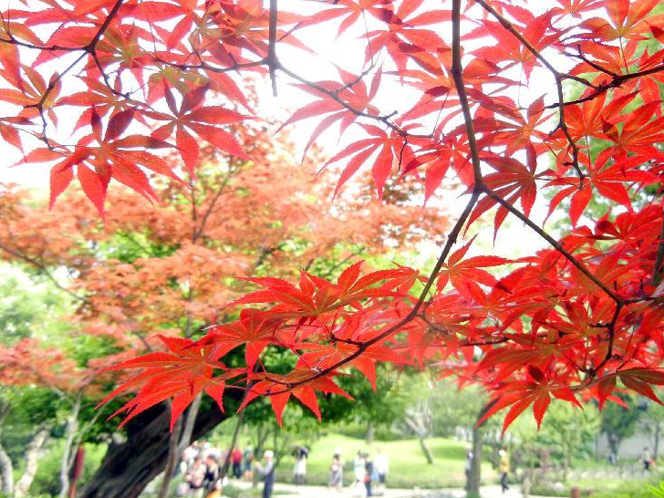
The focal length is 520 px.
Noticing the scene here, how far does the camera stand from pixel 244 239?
194 inches

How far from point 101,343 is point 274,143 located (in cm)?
377

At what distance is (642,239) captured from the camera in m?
1.01

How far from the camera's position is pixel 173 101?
0.81 m

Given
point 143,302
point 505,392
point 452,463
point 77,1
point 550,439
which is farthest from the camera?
point 452,463

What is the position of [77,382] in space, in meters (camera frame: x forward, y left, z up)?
(4.86, 2.33, -1.23)

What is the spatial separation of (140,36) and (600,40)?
74 cm

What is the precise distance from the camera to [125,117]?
80 cm

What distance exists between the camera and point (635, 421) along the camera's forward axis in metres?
23.7

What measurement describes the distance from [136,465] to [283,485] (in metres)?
11.6

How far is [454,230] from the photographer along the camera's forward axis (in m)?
0.70

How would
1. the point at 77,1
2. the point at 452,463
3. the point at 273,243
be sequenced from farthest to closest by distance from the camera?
the point at 452,463
the point at 273,243
the point at 77,1

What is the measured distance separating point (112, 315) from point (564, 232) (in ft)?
24.8

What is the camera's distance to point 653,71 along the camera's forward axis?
673 mm

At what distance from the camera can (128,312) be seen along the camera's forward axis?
4.22 metres

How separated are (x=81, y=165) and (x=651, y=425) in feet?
103

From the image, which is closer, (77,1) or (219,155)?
(77,1)

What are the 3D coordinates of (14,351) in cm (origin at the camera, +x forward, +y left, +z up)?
(458, 273, -88)

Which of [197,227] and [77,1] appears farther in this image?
[197,227]

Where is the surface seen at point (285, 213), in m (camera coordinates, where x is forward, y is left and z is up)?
(4.49, 0.40, 0.30)

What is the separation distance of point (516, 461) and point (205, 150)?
1640 centimetres

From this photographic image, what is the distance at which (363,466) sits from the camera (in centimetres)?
1369

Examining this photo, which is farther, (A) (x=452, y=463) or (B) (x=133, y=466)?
(A) (x=452, y=463)
